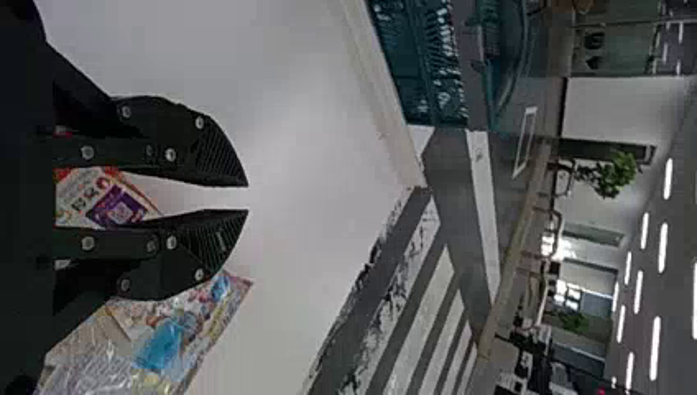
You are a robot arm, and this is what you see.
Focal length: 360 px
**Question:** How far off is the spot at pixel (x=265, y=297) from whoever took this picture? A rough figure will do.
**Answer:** 42 cm

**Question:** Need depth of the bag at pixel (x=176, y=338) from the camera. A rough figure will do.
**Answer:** 28 cm

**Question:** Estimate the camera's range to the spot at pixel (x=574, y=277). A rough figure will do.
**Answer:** 1094 cm

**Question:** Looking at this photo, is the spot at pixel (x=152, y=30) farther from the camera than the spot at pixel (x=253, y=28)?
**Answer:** no

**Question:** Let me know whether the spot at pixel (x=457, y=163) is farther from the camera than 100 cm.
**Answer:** yes

